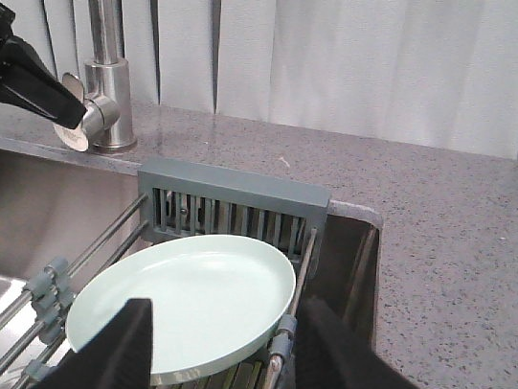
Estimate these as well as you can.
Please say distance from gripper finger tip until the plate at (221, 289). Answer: My estimate: 28.5 cm.
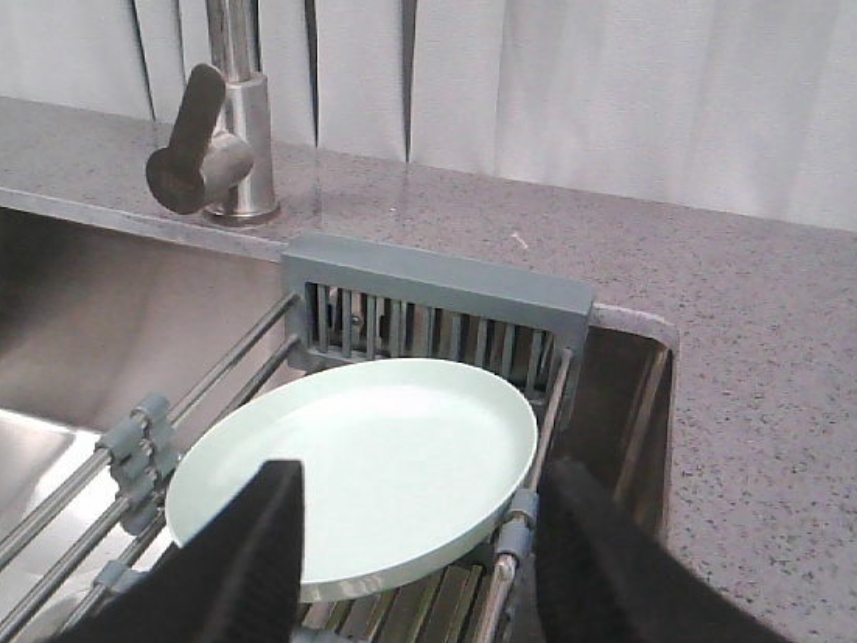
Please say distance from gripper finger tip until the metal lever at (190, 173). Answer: My estimate: 37.7 cm.
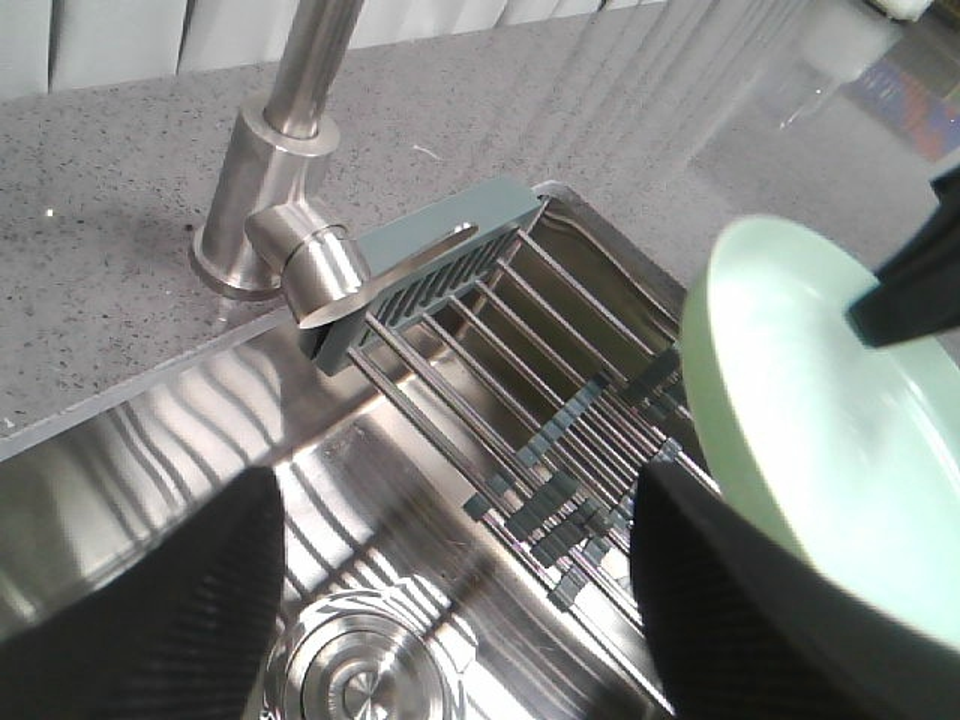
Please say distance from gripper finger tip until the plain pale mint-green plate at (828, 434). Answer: My estimate: 23.6 cm.
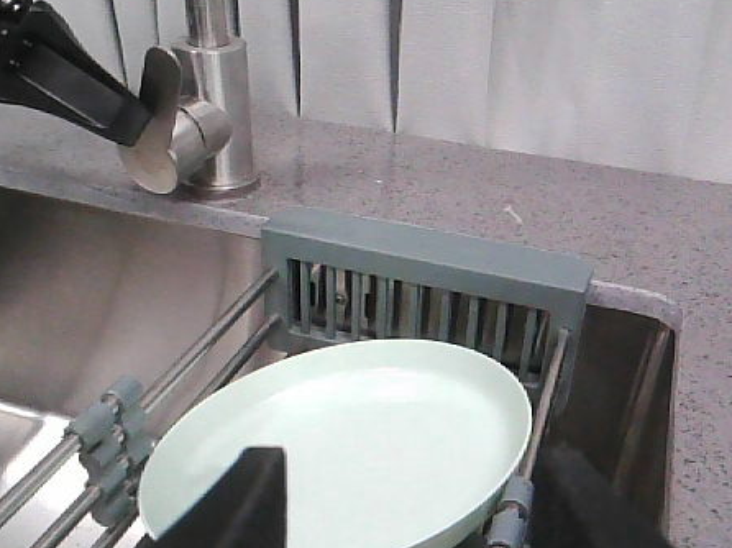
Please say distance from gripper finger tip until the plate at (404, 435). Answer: My estimate: 28.5 cm.
